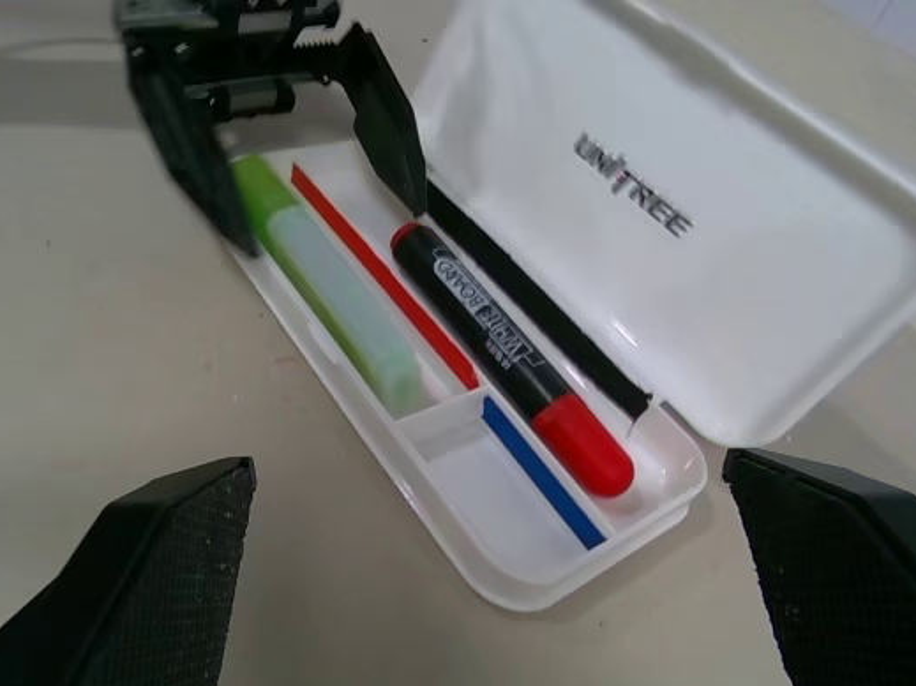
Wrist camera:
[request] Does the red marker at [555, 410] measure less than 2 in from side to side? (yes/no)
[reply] yes
